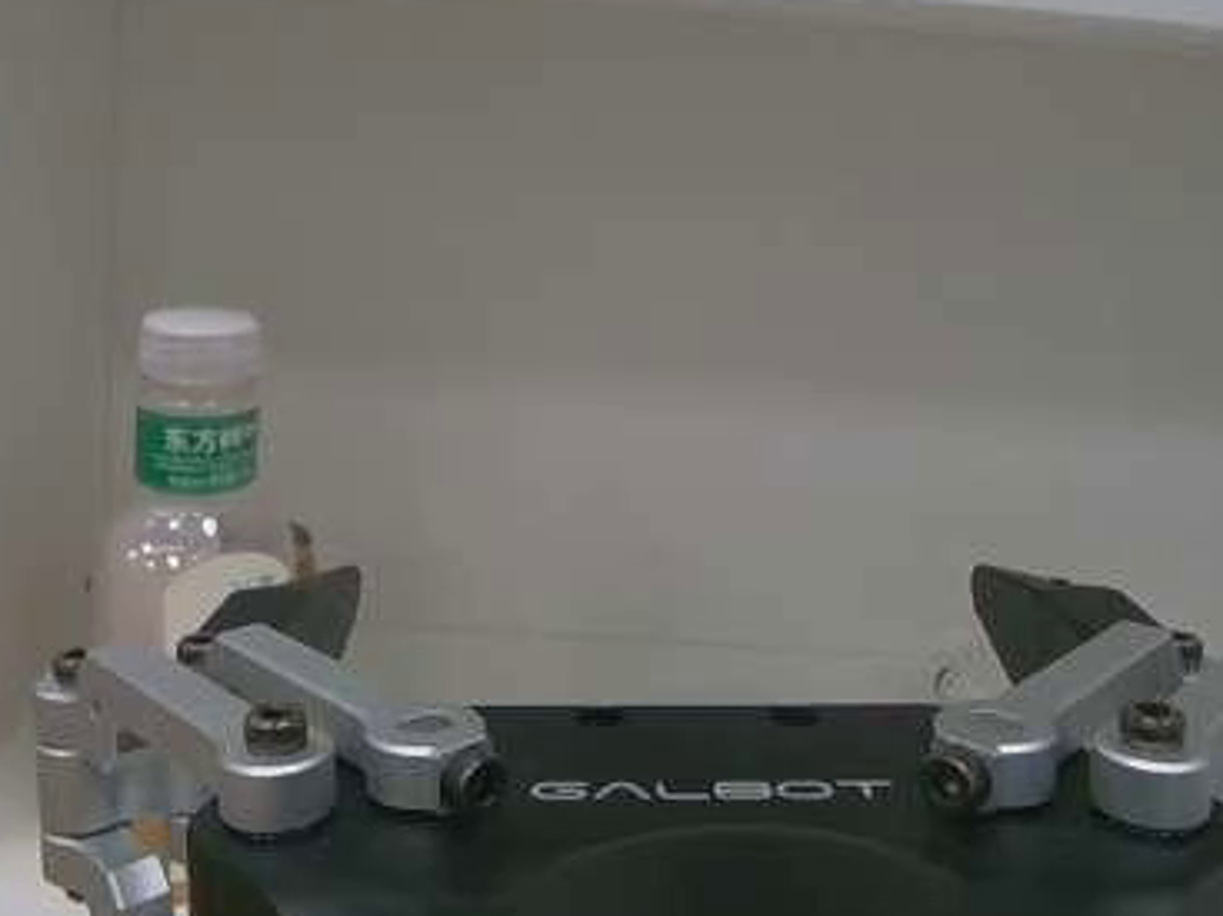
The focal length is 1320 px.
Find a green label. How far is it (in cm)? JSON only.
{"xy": [184, 454], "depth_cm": 43.7}
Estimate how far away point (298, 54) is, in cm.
63.3
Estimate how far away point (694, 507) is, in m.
0.683
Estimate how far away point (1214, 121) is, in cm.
65.6
